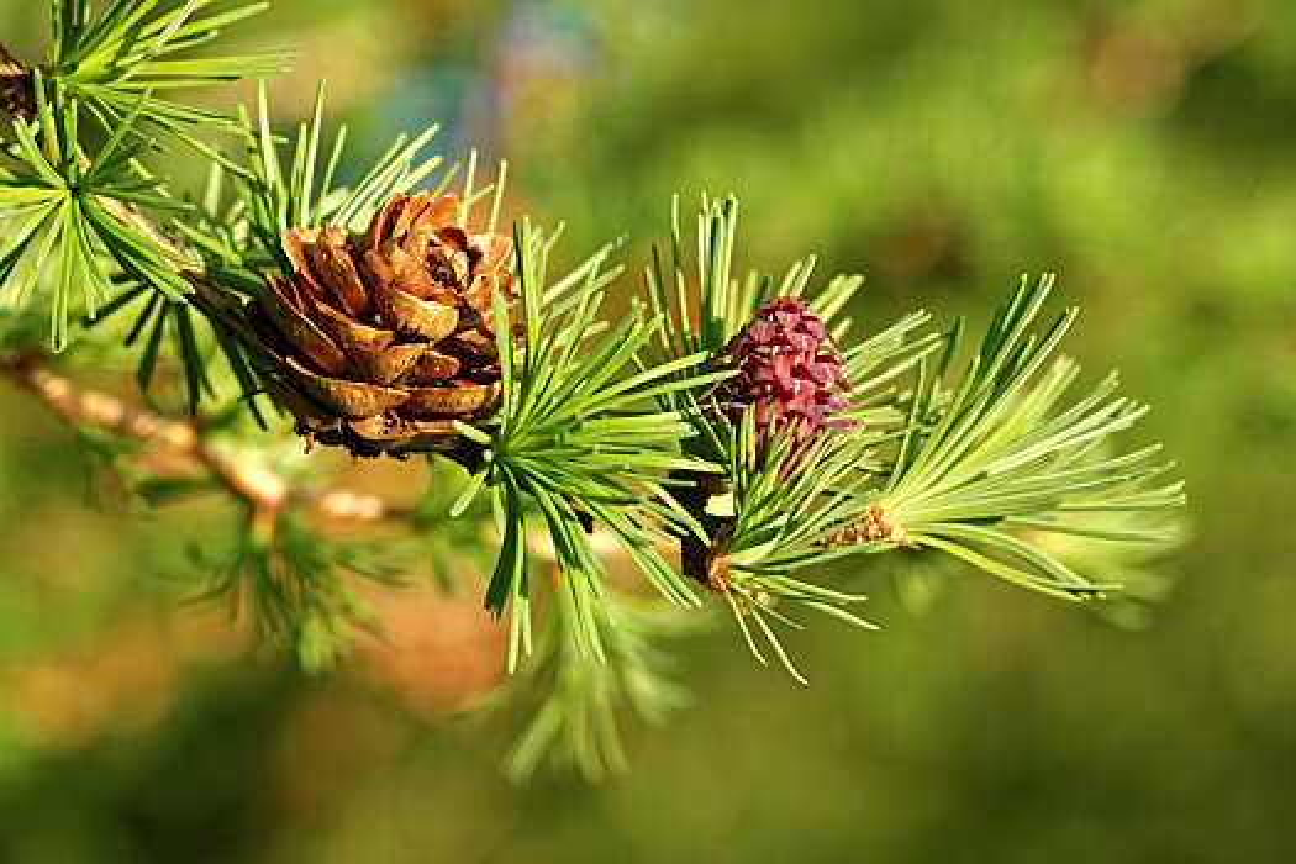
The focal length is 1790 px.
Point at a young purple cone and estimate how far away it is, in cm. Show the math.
Pixel: (786, 376)
Edge pixels: (768, 302), (803, 450)
Size in pixels = sqrt((803 - 768)^2 + (450 - 302)^2) = 152 px
Physical size ≈ 1.5 cm
Distance from the camera = focal length * physical size / size in pixels = 1790 * 1.5 / 152 = 17.7 cm
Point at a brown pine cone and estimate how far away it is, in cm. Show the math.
Pixel: (388, 327)
Edge pixels: (299, 430), (472, 235)
Size in pixels = sqrt((472 - 299)^2 + (430 - 235)^2) = 261 px
Physical size ≈ 2.5 cm
Distance from the camera = focal length * physical size / size in pixels = 1790 * 2.5 / 261 = 17.1 cm
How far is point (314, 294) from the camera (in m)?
0.17
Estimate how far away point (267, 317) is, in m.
0.17
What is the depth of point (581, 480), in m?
0.17
